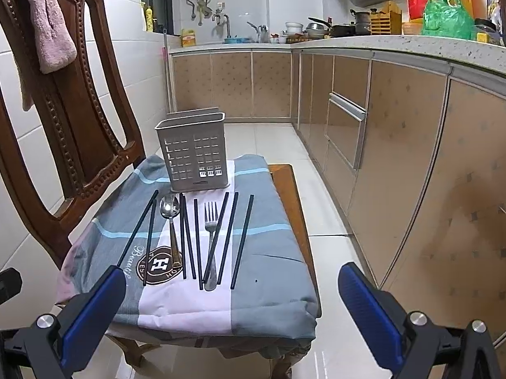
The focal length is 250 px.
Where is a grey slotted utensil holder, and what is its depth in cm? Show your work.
Position in the image: (194, 152)
Edge pixels: (188, 111), (198, 190)
Apparent size = √((198 - 188)² + (190 - 111)²) = 80 px
True size ≈ 18.3 cm
Distance from the camera = focal length × true size / apparent size = 250 × 18.3 / 80 = 57.2 cm
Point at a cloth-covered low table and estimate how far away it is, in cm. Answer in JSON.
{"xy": [270, 298], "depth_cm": 30.5}
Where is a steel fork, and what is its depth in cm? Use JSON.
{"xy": [211, 230], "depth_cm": 44.4}
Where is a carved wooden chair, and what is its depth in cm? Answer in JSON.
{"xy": [44, 100], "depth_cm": 31.9}
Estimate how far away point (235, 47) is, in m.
2.054
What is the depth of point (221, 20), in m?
2.299
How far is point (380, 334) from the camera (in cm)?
6.7
